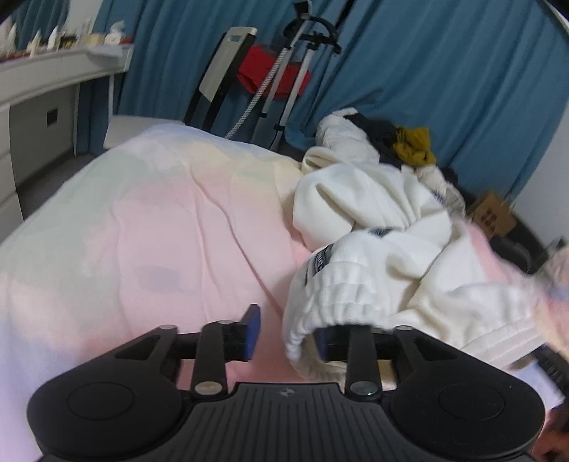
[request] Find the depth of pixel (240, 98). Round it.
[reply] 129 centimeters.
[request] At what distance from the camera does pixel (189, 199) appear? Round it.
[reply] 30 centimeters.
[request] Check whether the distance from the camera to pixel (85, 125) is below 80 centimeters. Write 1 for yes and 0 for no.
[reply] 0
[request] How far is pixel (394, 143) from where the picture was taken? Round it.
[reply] 115 centimeters.
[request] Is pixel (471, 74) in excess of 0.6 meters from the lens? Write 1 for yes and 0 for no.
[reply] 1
